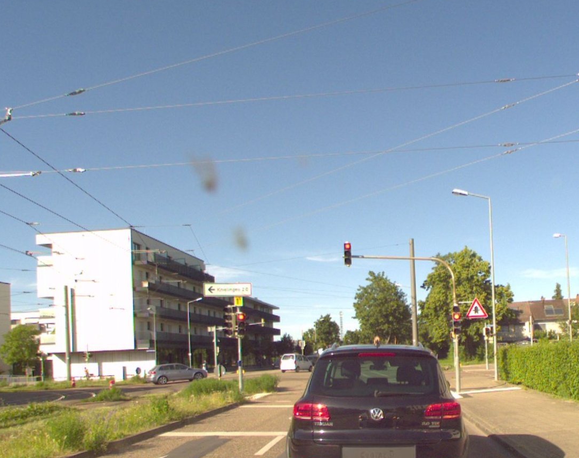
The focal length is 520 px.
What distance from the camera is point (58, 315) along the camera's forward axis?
6184 cm

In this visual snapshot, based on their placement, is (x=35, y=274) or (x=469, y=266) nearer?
(x=469, y=266)

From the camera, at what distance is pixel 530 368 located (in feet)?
53.8

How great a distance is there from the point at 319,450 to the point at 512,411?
8153 mm

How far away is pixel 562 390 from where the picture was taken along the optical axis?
42.2 ft

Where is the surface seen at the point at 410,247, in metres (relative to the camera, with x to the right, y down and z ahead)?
(12.33, 1.73, 51.46)

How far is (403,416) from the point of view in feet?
14.6

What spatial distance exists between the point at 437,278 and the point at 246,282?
34.3 metres

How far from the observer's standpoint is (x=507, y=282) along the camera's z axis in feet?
158

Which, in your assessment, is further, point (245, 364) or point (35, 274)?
point (245, 364)

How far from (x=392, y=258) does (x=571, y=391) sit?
8.62 m

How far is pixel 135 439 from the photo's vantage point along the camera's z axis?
31.0 feet

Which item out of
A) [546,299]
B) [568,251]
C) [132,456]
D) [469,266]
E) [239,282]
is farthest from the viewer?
[546,299]

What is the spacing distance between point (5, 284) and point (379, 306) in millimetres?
51319

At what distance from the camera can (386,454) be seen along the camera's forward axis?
4563mm

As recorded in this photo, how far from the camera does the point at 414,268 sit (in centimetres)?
5092

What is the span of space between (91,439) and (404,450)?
19.1 ft

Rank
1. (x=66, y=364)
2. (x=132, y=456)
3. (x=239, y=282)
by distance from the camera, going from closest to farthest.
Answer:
(x=132, y=456), (x=239, y=282), (x=66, y=364)

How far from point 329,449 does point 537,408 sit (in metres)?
8.83

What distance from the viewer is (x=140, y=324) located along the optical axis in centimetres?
6187

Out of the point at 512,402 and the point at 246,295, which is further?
the point at 246,295

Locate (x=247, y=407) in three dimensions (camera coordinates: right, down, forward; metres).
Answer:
(-1.22, 5.19, 15.07)

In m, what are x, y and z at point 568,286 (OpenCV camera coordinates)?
(16.81, 3.12, 28.89)
